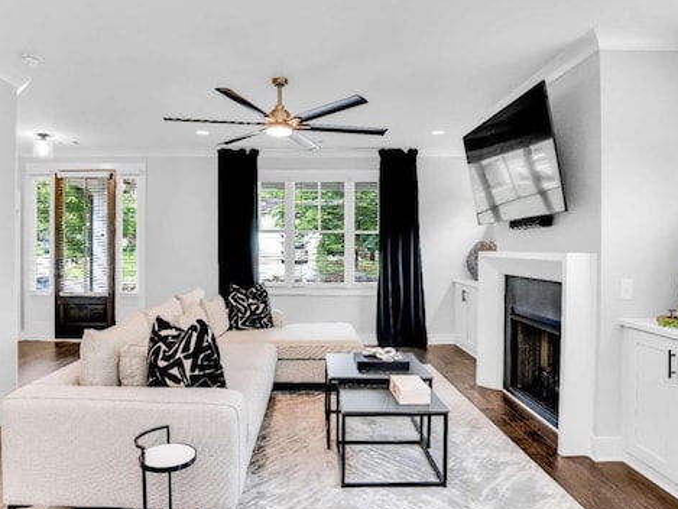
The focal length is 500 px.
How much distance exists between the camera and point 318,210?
261 inches

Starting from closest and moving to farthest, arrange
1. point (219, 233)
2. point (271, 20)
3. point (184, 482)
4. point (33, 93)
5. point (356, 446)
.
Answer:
point (184, 482)
point (271, 20)
point (356, 446)
point (33, 93)
point (219, 233)

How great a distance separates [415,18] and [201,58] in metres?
1.46

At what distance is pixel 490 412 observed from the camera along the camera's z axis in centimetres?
398

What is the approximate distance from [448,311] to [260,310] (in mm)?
2786

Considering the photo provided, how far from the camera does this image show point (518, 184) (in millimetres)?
3732

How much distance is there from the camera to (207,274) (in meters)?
6.53

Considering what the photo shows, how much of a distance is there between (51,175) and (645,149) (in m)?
6.68

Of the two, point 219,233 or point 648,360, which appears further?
point 219,233

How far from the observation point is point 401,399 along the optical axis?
2.82m

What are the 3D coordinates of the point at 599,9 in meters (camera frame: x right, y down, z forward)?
(1.39, -1.32, 2.70)

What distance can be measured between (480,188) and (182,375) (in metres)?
3.02

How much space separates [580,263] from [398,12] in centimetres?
186

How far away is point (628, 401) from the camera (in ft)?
10.1

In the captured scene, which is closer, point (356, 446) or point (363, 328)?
point (356, 446)

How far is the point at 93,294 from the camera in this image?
21.7 ft

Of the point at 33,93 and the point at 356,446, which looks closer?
the point at 356,446

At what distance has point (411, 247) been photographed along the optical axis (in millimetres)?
6474

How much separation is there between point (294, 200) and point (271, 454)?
3998mm

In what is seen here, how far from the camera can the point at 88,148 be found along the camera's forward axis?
633 cm

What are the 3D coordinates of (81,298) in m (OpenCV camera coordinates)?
(-3.42, 0.58, 6.62)

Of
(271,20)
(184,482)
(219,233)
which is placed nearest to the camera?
(184,482)

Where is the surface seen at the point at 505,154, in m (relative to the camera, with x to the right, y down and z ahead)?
(1.24, -0.75, 3.79)
